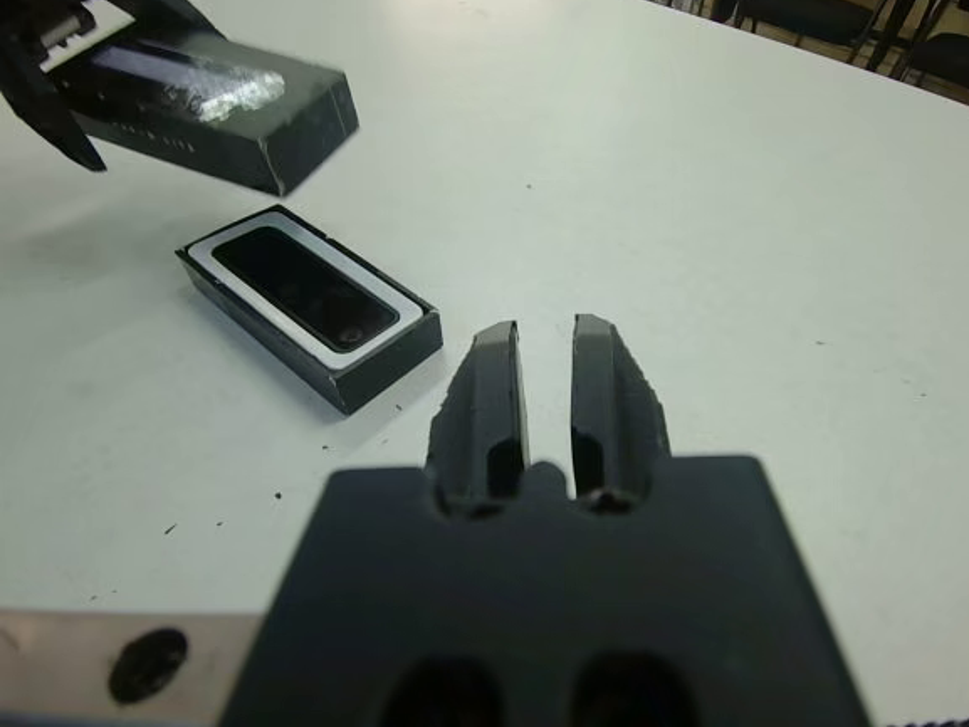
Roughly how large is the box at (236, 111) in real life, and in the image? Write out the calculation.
Physical size: about 12.1 cm
Opposite edges: (68, 62), (342, 143)
Size in the image = sqrt((342 - 68)^2 + (143 - 62)^2) = 286 px
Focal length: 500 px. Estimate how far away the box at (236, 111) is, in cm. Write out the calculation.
Distance from the camera = focal length * physical size / size in the image = 500 * 12.1 / 286 = 21.2 cm
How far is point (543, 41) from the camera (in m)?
0.473
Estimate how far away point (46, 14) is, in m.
0.197
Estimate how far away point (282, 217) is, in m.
0.227
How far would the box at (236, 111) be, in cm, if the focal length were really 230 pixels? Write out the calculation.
Distance from the camera = focal length * physical size / size in the image = 230 * 12.1 / 286 = 9.7 cm
